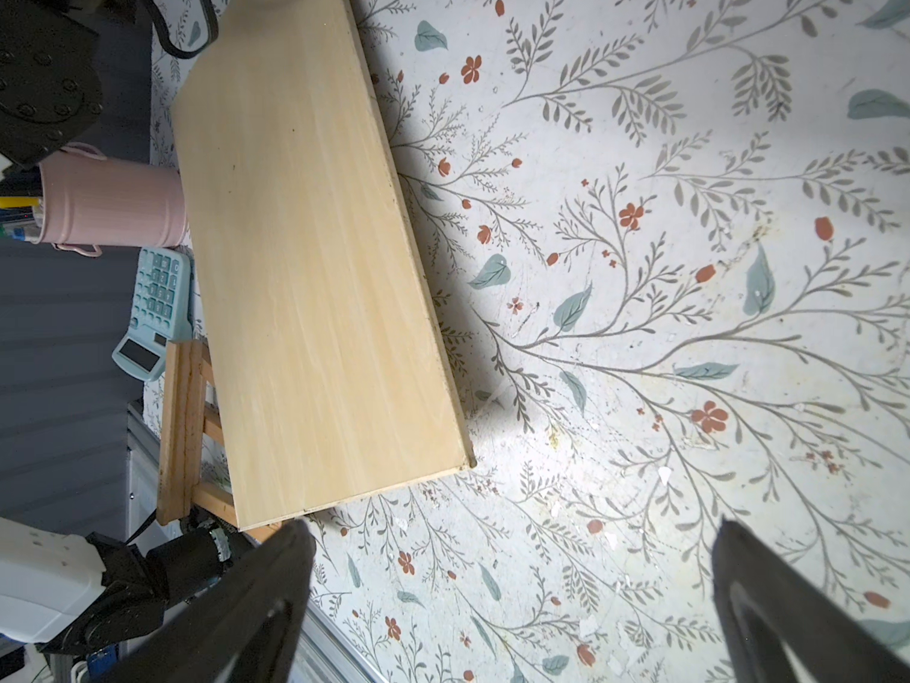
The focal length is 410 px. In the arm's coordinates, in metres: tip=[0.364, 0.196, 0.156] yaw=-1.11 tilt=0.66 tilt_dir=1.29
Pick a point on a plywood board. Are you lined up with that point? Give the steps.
Plywood board: at (343, 423)
Going straight down, the gripper lands at: (652, 407)
Offset right in the image: about -0.213 m
Offset up in the image: about -0.031 m
Image right, in the arm's axes = (cos(yaw), sin(yaw)) = (cos(-1.11), sin(-1.11)) = (0.445, -0.896)
Image up, in the arm's axes = (-sin(yaw), cos(yaw)) = (0.896, 0.445)
Move = offset right * image right + offset up * image up = -0.213 * (0.445, -0.896) + (-0.031) * (0.896, 0.445) = (-0.123, 0.177) m
Goal = tip + move = (0.364, 0.196) + (-0.123, 0.177) = (0.241, 0.373) m
Length of the move = sqrt((-0.123)^2 + 0.177^2) = 0.216 m
Lined up (within 0.02 m)? 0.216 >= 0.02, so no
